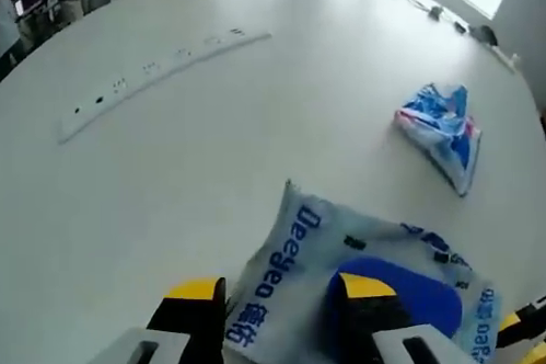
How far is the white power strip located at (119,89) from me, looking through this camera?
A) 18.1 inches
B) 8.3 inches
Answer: B)
